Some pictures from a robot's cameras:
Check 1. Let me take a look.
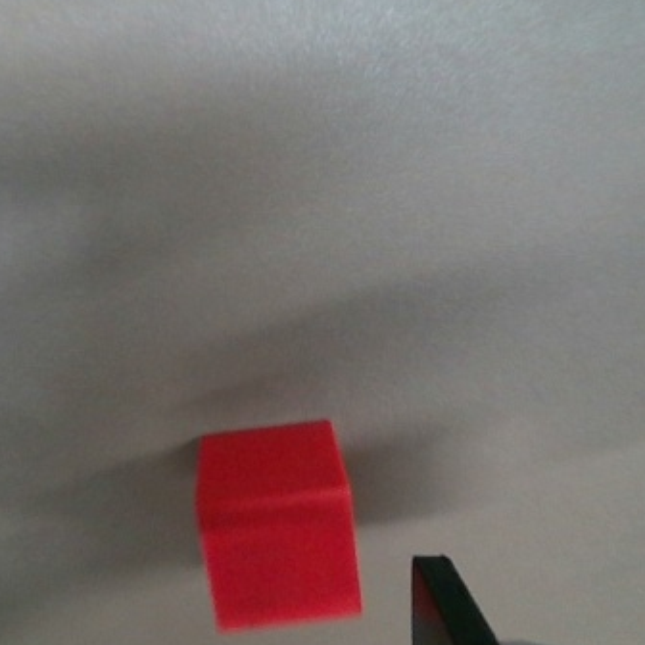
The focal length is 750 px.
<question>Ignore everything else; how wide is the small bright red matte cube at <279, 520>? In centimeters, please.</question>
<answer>Around 3.5 centimetres, I'd say.</answer>
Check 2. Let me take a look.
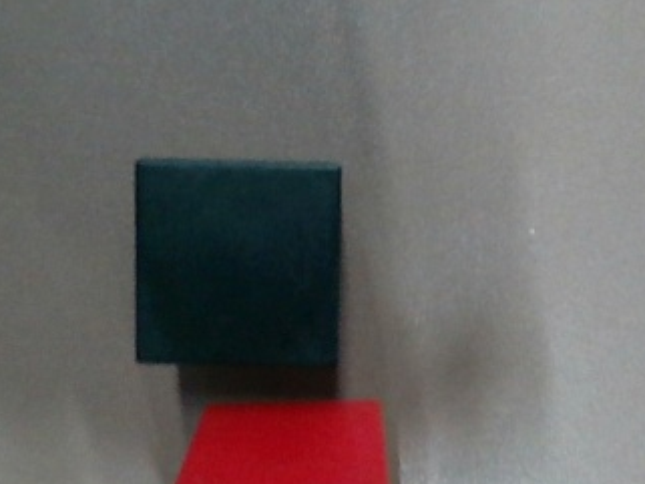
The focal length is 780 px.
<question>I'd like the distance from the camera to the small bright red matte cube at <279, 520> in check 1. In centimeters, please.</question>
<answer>Estimated at 16.6 centimetres.</answer>
